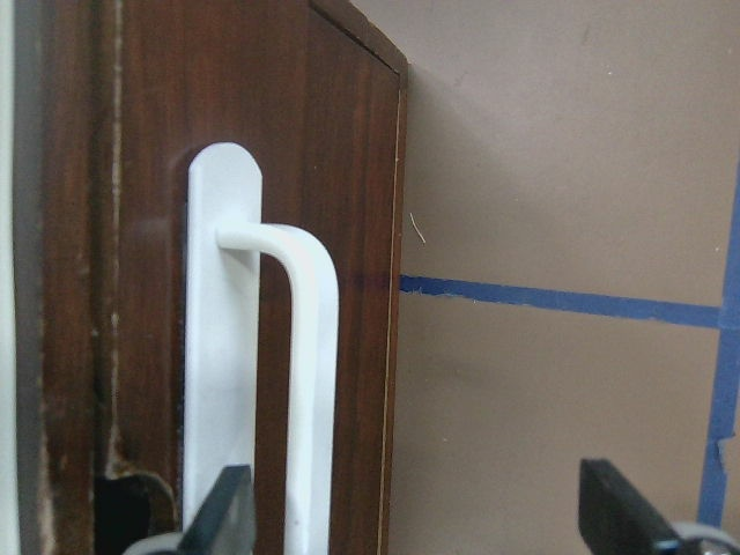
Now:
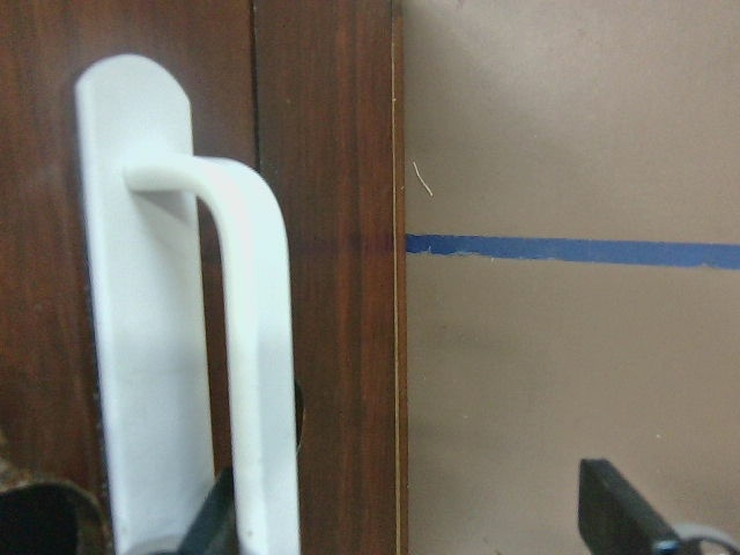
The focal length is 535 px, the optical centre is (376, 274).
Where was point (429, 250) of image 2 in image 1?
[419, 290]
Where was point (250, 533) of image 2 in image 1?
[296, 522]
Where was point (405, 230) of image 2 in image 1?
[399, 272]
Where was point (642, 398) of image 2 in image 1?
[597, 428]
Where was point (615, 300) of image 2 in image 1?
[577, 343]
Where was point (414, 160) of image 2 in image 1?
[411, 211]
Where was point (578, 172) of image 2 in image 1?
[551, 233]
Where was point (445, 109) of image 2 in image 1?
[440, 169]
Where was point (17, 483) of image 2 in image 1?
[123, 473]
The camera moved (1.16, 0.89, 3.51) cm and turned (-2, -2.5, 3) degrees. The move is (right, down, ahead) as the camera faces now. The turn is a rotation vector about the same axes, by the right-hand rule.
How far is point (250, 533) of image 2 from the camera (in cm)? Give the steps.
In image 1: (296, 522)
Lens distortion: small
With the camera's turn undone = (296, 522) rotated by (2, 2.5, -3) degrees = (333, 502)
Disparity in x = 333 - 250 = 83 px
Pixels from centre = 333 - 376 = -43 px
Depth = (focal length * move right - pixels from centre * move ahead) / disparity = (535 * 1.16 - (-43) * 3.51) / 83 = (620.6 - (-150.93)) / 83 = 771.53 / 83 = 9.3 cm
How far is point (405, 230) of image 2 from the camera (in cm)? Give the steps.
In image 1: (399, 272)
Lens distortion: small
With the camera's turn undone = (399, 272) rotated by (2, 2.5, -3) degrees = (422, 251)
Disparity in y = 251 - 230 = 21 px
Pixels from centre = 251 - 274 = -23 px
Depth = (focal length * move down - pixels from centre * move ahead) / disparity = (535 * 0.89 - (-23) * 3.51) / 21 = (476.15 - (-80.73)) / 21 = 556.88 / 21 = 26.5 cm
